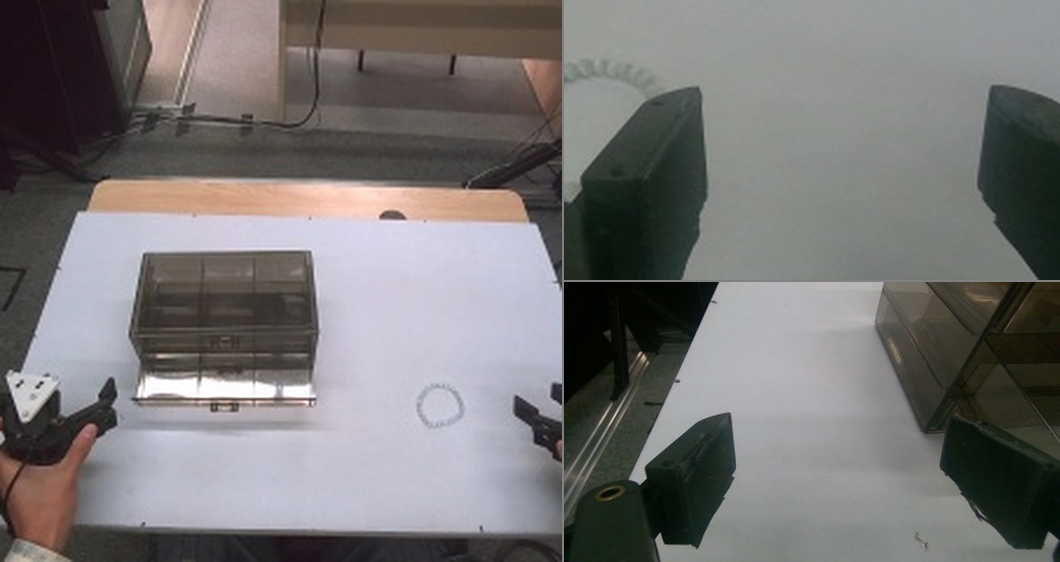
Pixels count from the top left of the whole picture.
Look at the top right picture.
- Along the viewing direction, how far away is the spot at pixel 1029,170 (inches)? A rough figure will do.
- The spot at pixel 1029,170 lies at roughly 3 in from the camera.
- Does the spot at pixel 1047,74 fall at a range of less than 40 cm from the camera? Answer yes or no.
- yes
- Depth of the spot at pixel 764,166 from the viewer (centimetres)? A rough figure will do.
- From where the picture was taken, the spot at pixel 764,166 is about 17 cm away.
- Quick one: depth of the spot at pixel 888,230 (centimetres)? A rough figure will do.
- Relative to the camera, the spot at pixel 888,230 sits at a depth of 16 cm.
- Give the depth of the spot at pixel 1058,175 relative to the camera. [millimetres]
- Seen from the camera, the spot at pixel 1058,175 lies at a depth of 79 mm.
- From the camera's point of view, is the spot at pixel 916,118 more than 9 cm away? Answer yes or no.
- yes
